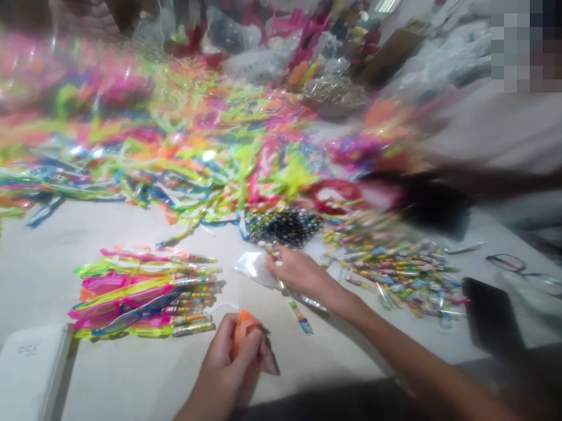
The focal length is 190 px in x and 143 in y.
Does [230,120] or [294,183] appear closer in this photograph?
[294,183]

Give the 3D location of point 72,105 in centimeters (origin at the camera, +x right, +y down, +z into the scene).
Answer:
(-65.5, -45.5, 44.6)

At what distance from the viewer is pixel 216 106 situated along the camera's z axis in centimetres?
82.3

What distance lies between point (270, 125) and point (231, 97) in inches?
17.99

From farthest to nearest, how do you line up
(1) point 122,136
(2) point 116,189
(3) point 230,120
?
(3) point 230,120, (1) point 122,136, (2) point 116,189

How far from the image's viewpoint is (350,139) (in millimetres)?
734

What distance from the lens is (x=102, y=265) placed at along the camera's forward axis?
0.24m

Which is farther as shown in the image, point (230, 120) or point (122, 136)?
point (230, 120)

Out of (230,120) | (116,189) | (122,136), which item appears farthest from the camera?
(230,120)

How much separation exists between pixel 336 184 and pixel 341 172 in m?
0.11

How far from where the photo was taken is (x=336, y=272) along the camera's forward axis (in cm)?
42.0

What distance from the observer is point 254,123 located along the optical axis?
0.69 metres

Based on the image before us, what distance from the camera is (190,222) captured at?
37.0cm

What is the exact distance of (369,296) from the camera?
16.23 inches

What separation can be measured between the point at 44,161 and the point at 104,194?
6.62 inches

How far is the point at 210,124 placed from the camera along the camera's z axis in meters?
0.66

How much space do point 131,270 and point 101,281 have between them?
46 mm

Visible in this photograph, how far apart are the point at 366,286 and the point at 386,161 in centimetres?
54.5

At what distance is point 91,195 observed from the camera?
0.33 meters

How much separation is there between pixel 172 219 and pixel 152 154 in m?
0.28

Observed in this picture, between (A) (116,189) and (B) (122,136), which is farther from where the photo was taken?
(B) (122,136)

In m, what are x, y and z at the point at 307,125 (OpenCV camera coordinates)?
(0.094, -0.437, 0.771)

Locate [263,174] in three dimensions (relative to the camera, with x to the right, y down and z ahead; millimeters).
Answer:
(-47, -123, 474)
